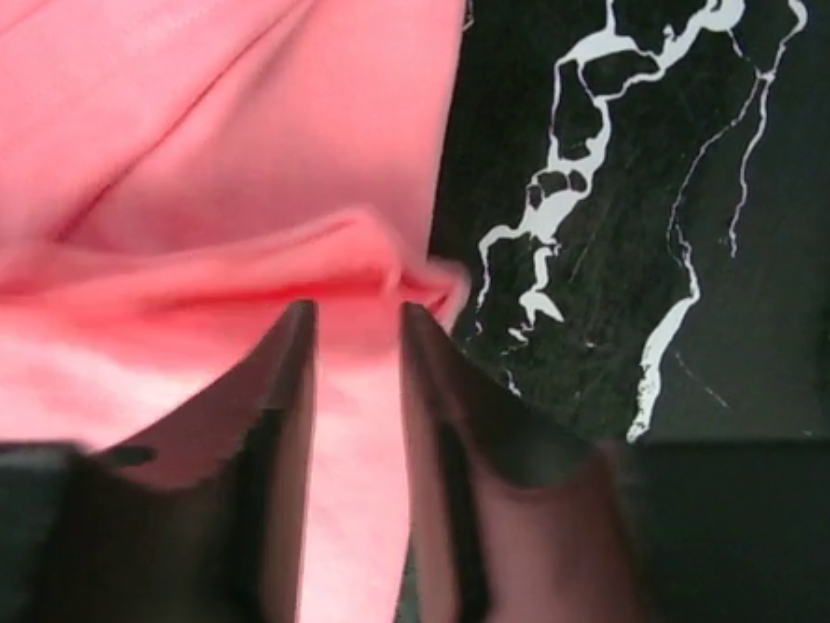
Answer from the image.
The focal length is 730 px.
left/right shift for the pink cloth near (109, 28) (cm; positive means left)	6.3
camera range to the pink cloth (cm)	18.6
